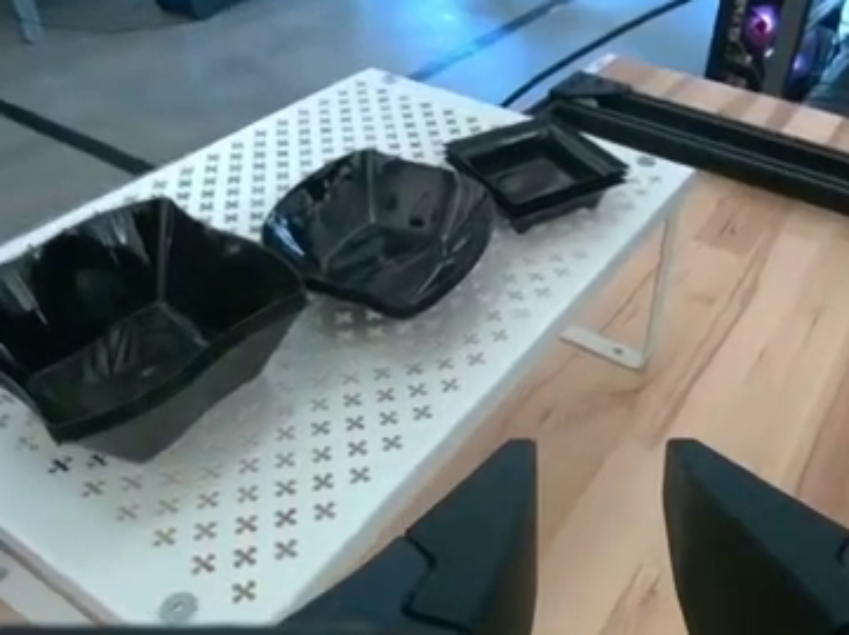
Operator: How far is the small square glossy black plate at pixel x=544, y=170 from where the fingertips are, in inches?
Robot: The gap from the gripper tips to the small square glossy black plate at pixel x=544, y=170 is around 10.2in.
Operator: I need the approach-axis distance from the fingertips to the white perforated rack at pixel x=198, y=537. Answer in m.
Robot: Measured along the approach axis, the fingertips are short of the white perforated rack at pixel x=198, y=537 by 0.090m.
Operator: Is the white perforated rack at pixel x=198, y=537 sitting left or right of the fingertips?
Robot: To reach the white perforated rack at pixel x=198, y=537, the hand has to go left.
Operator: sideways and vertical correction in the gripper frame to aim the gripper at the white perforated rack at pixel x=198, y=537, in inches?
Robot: Aligning the claw with the white perforated rack at pixel x=198, y=537 in the end effector's frame takes 4.2in left and 2.8in down.
